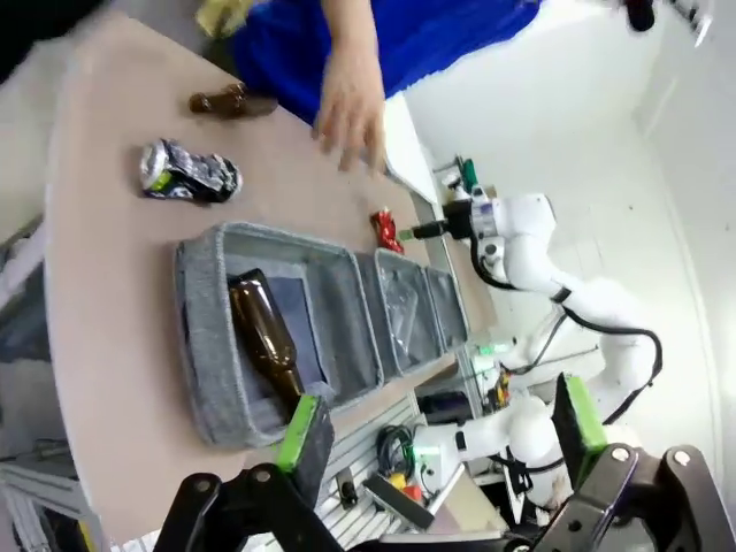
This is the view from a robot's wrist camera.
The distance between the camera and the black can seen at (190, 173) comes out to 0.42m.
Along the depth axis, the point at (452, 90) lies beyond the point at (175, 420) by 2.41m.
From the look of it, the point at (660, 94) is 2.48m from the camera.
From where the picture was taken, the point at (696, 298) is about 2.82m away.
